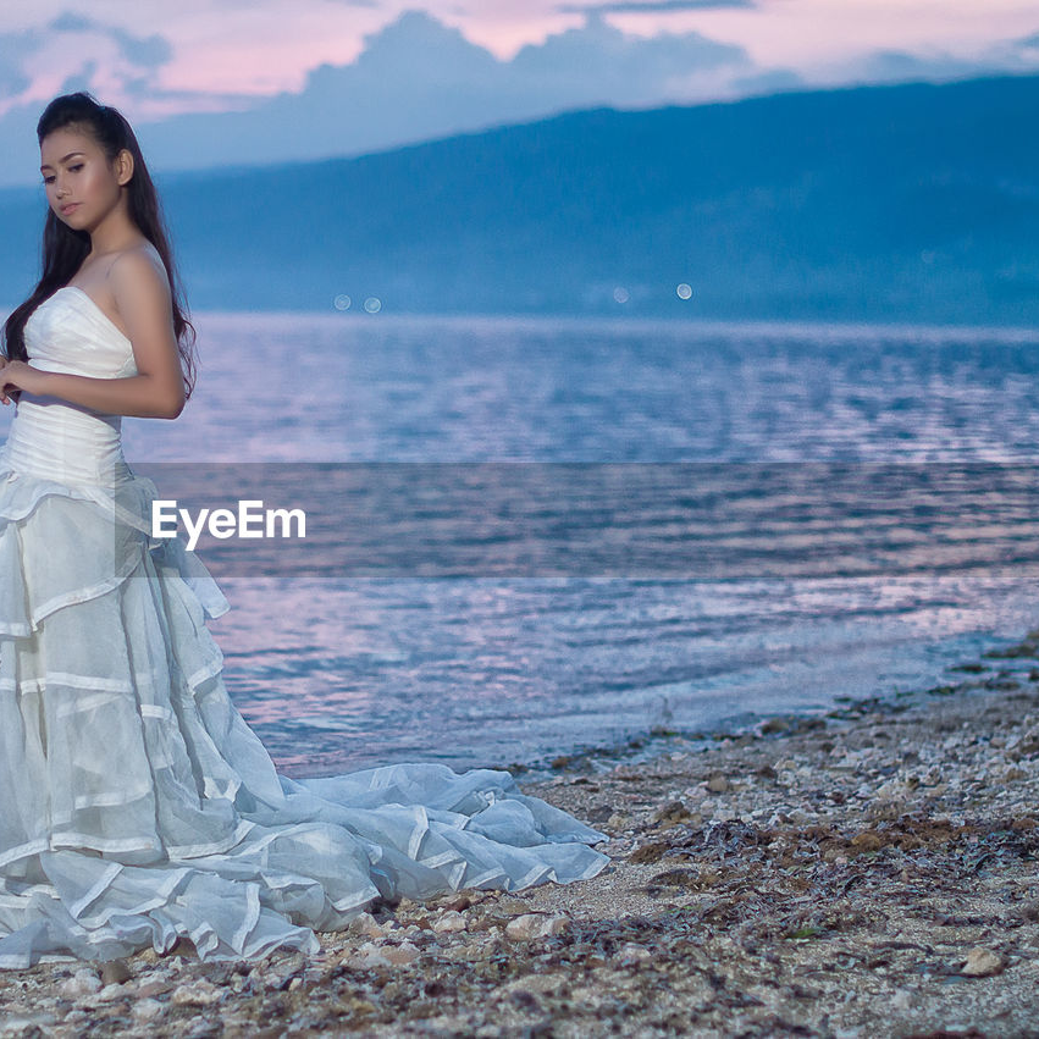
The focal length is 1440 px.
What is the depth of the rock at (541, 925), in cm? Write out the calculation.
Opposite edges: (505, 927), (566, 927)
Real span: about 18.4 cm
Span in the image = 566 - 505 = 61 px
Depth = focal length * real span / span in the image = 1440 * 18.4 / 61 = 434.4 cm
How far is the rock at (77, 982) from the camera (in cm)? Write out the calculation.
Opposite edges: (58, 984), (103, 984)
Real span: about 13.0 cm
Span in the image = 103 - 58 = 45 px
Depth = focal length * real span / span in the image = 1440 * 13.0 / 45 = 416.0 cm
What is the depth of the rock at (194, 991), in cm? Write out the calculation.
Opposite edges: (172, 992), (224, 994)
Real span: about 14.3 cm
Span in the image = sqrt((224 - 172)^2 + (994 - 992)^2) = 52 px
Depth = focal length * real span / span in the image = 1440 * 14.3 / 52 = 396.0 cm
